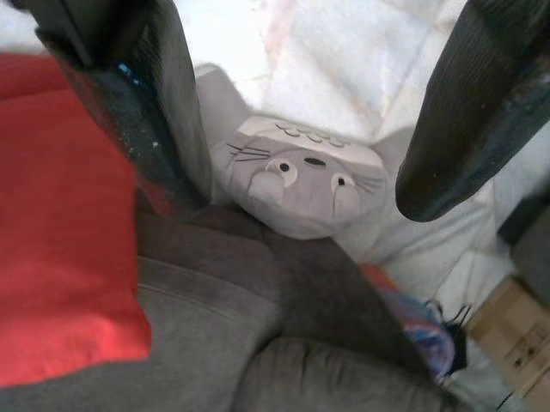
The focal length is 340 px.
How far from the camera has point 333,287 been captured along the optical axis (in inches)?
21.51

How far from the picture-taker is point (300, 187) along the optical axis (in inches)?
24.44

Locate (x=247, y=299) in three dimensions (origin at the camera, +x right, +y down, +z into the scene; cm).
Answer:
(-3.8, 11.7, 43.9)

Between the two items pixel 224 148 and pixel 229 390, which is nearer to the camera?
pixel 229 390

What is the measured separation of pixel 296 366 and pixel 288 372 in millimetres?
12

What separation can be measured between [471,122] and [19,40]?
76.3 cm

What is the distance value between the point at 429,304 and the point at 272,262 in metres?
0.755

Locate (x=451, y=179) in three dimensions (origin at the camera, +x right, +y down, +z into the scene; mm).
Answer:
(39, -7, 76)

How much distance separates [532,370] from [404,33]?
0.943 metres

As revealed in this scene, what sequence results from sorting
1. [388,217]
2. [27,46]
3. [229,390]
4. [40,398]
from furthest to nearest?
1. [388,217]
2. [27,46]
3. [229,390]
4. [40,398]

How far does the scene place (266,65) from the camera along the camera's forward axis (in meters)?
0.666

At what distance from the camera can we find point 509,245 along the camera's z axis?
901mm

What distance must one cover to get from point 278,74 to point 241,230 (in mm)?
325

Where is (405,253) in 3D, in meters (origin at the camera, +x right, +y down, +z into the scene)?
(0.355, 0.122, 0.941)

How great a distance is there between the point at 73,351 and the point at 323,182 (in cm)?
48.3

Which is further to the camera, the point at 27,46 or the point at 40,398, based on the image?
the point at 27,46

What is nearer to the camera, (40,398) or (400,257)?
(40,398)

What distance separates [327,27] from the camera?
2.131ft

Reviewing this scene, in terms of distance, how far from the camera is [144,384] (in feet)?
1.296

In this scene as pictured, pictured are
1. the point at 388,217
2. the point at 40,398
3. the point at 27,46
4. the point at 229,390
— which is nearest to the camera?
the point at 40,398

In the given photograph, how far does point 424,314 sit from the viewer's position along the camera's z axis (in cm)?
75.4

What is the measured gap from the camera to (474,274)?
102.6 centimetres

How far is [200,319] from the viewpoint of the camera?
1.343 ft
